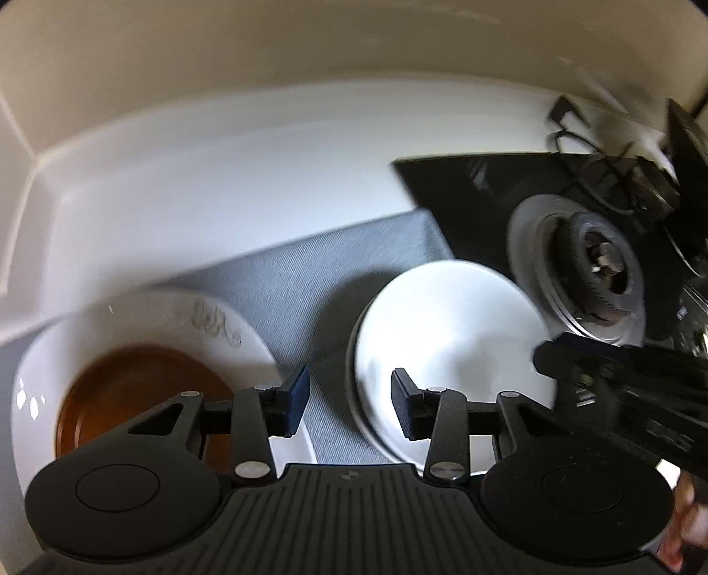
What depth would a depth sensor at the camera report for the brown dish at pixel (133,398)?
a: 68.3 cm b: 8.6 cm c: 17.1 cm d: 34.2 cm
c
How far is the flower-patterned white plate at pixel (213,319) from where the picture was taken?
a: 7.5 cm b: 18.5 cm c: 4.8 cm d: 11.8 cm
b
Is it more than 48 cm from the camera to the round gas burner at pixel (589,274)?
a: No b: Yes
a
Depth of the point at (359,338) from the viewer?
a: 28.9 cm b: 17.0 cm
b
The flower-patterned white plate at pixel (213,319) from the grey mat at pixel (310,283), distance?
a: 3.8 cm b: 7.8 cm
b
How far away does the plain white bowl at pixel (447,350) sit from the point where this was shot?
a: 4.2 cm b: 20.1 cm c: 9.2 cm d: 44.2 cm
b
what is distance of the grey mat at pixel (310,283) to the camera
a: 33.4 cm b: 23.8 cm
b
